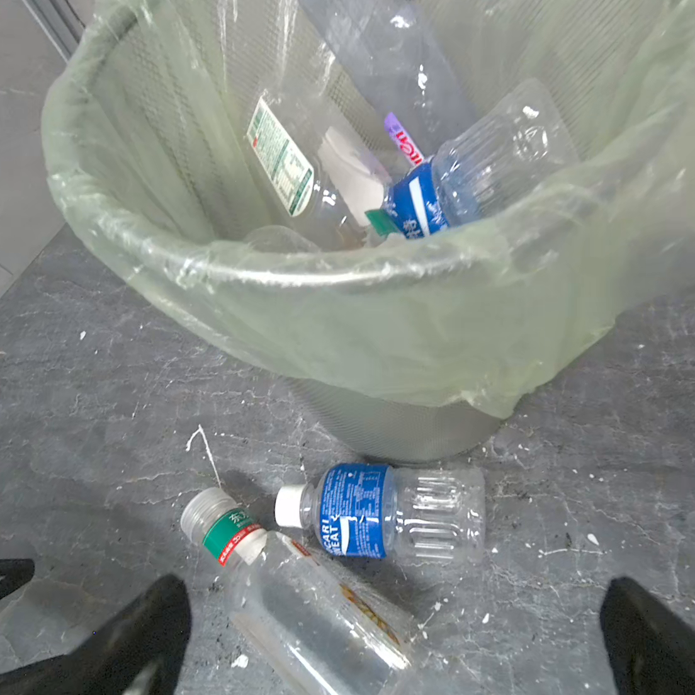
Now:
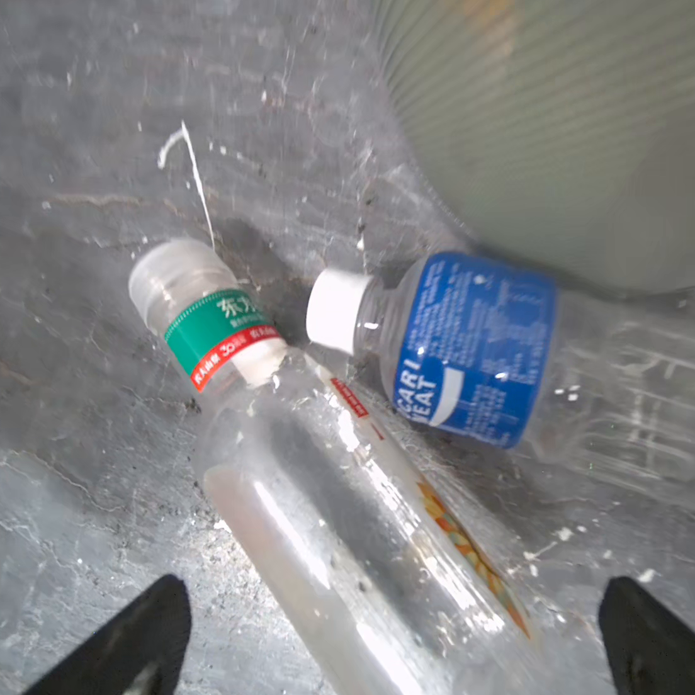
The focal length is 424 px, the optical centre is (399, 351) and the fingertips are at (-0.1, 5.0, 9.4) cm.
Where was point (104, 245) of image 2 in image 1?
[155, 503]
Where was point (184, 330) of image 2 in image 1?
[212, 537]
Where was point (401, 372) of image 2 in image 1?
[322, 527]
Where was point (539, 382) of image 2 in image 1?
[381, 514]
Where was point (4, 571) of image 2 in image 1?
out of view
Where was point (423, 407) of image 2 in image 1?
[335, 542]
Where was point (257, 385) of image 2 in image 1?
[251, 562]
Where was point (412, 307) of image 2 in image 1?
[321, 495]
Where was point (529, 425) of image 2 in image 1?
[384, 539]
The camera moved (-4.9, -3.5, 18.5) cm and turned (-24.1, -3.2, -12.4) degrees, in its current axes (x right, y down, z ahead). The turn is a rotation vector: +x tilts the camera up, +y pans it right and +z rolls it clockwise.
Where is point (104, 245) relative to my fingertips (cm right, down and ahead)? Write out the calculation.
Same point in image 1: (155, 503)
Lens distortion: small
Without the rotation = (155, 503) rotated by (24.1, 3.2, 12.4) degrees = (186, 269)
Disparity in x = 186 − 104 = 82 px
Pixels from centre = 186 − 399 = -213 px
Depth = (focal length × move right − pixels from centre × move ahead) / disparity = (424 × (-4.9) − (-213) × 18.5) / 82 = (-2077.6 − (-3940.5)) / 82 = 1862.9 / 82 = 22.7 cm
Right of the camera ≈ -15.7 cm
Down from the camera ≈ -5.3 cm
Offset = (right, down, depth) − fingertips = (-15.7, -5.3, 22.7) − (-0.1, 5.0, 9.4) = (-15.6, -10.3, 13.3) cm
Would the fingertips close on that exact spot? no
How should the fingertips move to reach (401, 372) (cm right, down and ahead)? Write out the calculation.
Same point in image 1: (322, 527)
Lens distortion: small
Without the rotation = (322, 527) rotated by (24.1, 3.2, 12.4) degrees = (336, 324)
Disparity in x = 336 − 401 = -65 px
Pixels from centre = 336 − 399 = -63 px
Depth = (focal length × move right − pixels from centre × move ahead) / disparity = (424 × (-4.9) − (-63) × 18.5) / (-65) = (-2077.6 − (-1165.5)) / (-65) = -912.1 / (-65) = 14.0 cm
Right of the camera = (x − centre x) × depth / focal length = (401 − 399) × 14.0 / 424 = 0.1 cm
Down from the camera = (y − centre y) × depth / focal length = (372 − 351) × 14.0 / 424 = 0.7 cm
Offset = (right, down, depth) − fingertips = (0.1, 0.7, 14.0) − (-0.1, 5.0, 9.4) = (0.2, -4.3, 4.6) cm
Would the fingertips close on that exact spot? no
